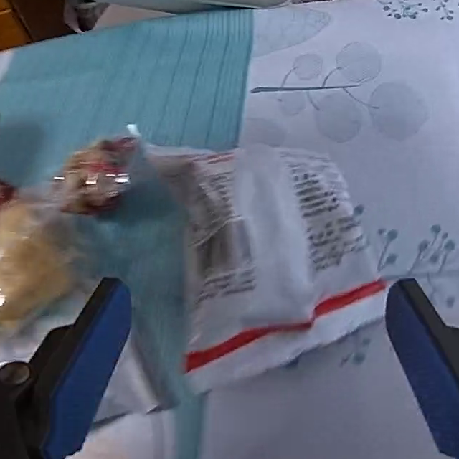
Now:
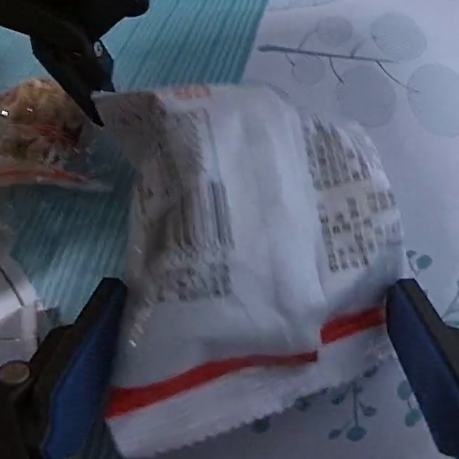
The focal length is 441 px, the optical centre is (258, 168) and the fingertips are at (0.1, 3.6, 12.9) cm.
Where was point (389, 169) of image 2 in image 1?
[355, 185]
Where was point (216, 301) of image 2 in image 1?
[246, 294]
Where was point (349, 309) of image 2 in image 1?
[332, 293]
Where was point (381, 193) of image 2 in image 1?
[347, 217]
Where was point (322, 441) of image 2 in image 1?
[336, 367]
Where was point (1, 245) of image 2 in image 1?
[82, 272]
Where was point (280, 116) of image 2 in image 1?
[278, 171]
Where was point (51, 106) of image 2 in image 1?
[111, 167]
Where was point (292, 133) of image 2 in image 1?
[287, 183]
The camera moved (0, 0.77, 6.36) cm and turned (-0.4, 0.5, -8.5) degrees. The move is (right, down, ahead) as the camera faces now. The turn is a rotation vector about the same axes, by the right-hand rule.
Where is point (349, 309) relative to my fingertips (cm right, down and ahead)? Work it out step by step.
In image 1: (332, 293)
Lens distortion: too large to triangulate
Depth ≈ 11.1 cm
Right of the camera ≈ 2.4 cm
Down from the camera ≈ 3.7 cm
Offset = (right, down, depth) − fingertips = (2.4, 3.7, 11.1) − (0.1, 3.6, 12.9) = (2.3, 0.1, -1.8) cm
Between the fingers? maybe
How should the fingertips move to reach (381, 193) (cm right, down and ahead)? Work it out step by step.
In image 1: (347, 217)
Lens distortion: small
With the camera's turn undone = (347, 217) rotated by (0.4, -0.5, 8.5) degrees = (335, 226)
Parallax in x = 335 − 381 = -46 px
Pixels from centre = 335 − 258 = 77 px
Depth = (focal length × move right − pixels from centre × move ahead) / parallax = (441 × 0 − 77 × 6.36) / (-46) = (0 − 489.72) / (-46) = -489.72 / (-46) = 10.6 cm
Right of the camera = (x − centre x) × depth / focal length = (381 − 258) × 10.6 / 441 = 3.0 cm
Down from the camera = (y − centre y) × depth / focal length = (193 − 168) × 10.6 / 441 = 0.6 cm
Offset = (right, down, depth) − fingertips = (3.0, 0.6, 10.6) − (0.1, 3.6, 12.9) = (2.9, -3.0, -2.3) cm
Between the fingers? no
